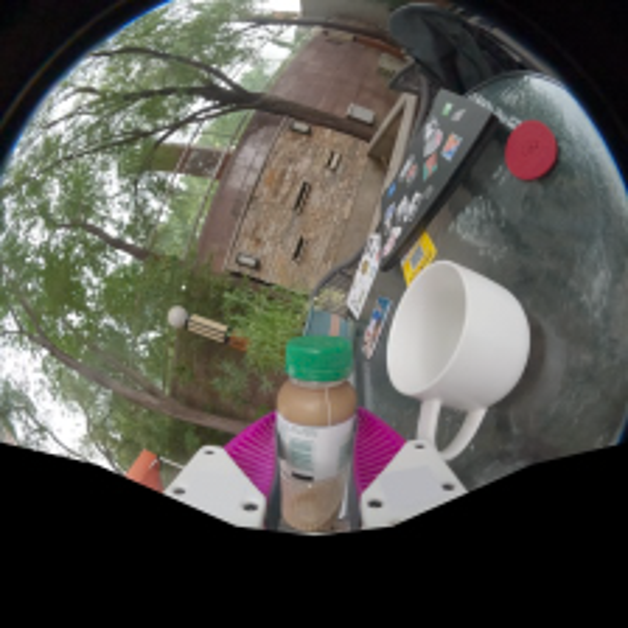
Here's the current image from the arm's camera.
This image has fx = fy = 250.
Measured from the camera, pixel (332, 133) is 3.35 m away.
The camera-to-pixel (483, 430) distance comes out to 0.14 m.
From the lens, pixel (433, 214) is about 0.32 m away.
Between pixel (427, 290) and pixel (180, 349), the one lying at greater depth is pixel (180, 349).
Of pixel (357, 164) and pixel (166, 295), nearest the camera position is pixel (166, 295).
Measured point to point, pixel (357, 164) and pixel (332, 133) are 0.76 m apart.
